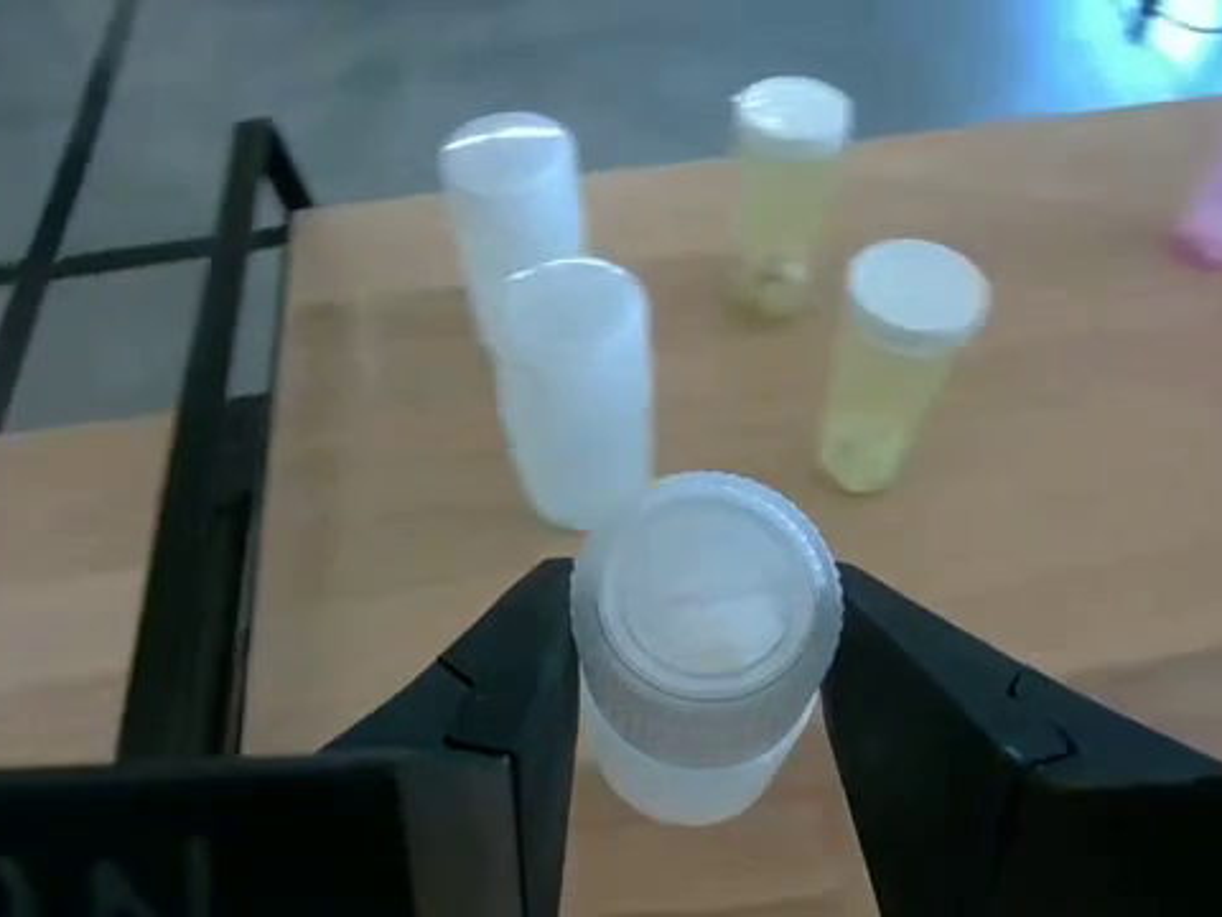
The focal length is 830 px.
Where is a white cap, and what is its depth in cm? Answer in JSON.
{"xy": [920, 291], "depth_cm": 16.4}
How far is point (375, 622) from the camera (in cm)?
19.4
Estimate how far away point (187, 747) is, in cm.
14.9
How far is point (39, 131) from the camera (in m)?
2.033
